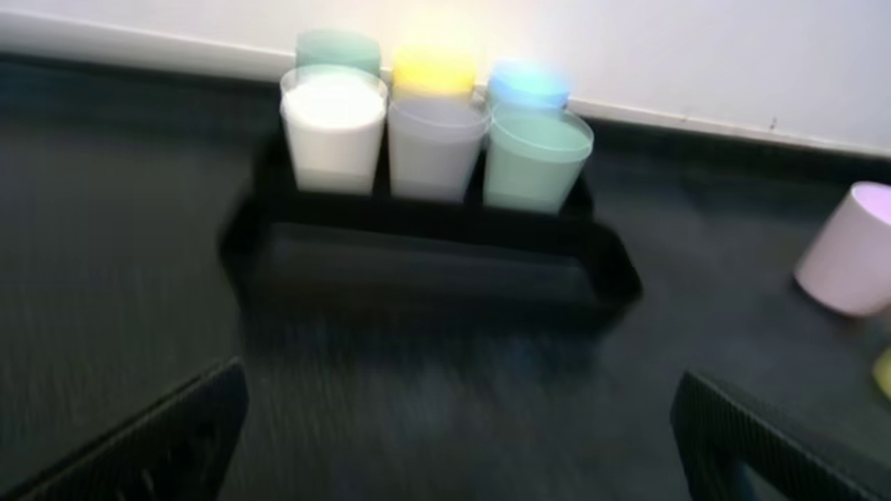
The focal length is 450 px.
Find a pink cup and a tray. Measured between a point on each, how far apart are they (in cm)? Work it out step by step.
Pink cup: at (849, 251), depth ≈ 34.6 cm
Tray: at (432, 265), depth ≈ 33.0 cm
Difference across the image ≈ 32.3 cm
Depth difference = 34.6 − 33.0 = 1.6 cm
Distance = √(difference across the image² + depth difference²) = √(32.3² + 1.6²) = 32.3 cm
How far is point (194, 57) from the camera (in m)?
0.430
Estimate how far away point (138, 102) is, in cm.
42.8
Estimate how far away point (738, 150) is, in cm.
48.6
